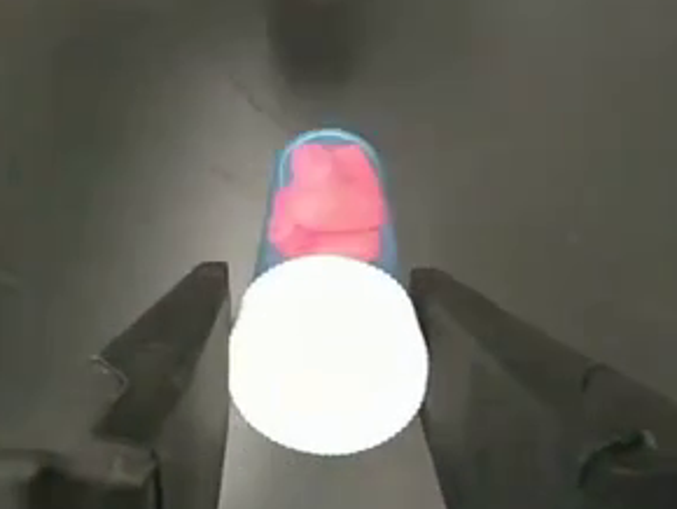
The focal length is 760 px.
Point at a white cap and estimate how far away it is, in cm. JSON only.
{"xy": [327, 365], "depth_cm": 9.4}
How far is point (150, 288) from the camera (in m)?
0.20
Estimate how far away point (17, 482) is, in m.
0.04
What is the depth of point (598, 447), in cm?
5.9
